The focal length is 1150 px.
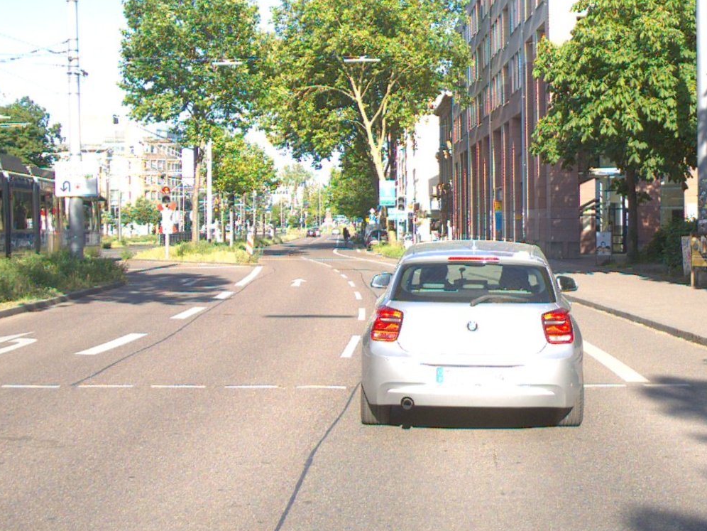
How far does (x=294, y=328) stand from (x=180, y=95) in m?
37.1

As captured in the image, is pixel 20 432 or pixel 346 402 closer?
pixel 20 432

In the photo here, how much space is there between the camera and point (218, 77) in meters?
54.1

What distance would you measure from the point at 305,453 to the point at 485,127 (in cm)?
7123

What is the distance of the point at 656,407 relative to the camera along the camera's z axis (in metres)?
10.2

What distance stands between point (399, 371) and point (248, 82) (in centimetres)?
4725

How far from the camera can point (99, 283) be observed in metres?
30.4

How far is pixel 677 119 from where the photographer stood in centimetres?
2899

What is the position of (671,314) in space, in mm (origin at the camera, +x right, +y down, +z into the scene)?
(5635, 847, 19967)

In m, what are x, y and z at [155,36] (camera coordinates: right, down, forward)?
(-8.71, -9.69, 51.68)

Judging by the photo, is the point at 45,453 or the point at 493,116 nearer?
the point at 45,453

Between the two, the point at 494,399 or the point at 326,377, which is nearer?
the point at 494,399

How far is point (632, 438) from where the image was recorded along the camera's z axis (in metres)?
8.79

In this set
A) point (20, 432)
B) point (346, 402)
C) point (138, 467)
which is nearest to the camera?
point (138, 467)

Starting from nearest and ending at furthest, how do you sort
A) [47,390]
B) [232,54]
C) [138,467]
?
[138,467]
[47,390]
[232,54]

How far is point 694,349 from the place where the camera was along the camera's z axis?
49.8 feet

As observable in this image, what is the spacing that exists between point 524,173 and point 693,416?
166 feet

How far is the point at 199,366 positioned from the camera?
45.0 feet

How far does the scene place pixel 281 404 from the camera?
10.6 meters

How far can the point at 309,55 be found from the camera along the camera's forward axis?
238 feet

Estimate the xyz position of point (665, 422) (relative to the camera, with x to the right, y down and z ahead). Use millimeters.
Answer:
(2596, 1252, 9417)

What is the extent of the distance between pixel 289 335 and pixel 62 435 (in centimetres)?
866

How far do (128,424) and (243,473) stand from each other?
2.24 m
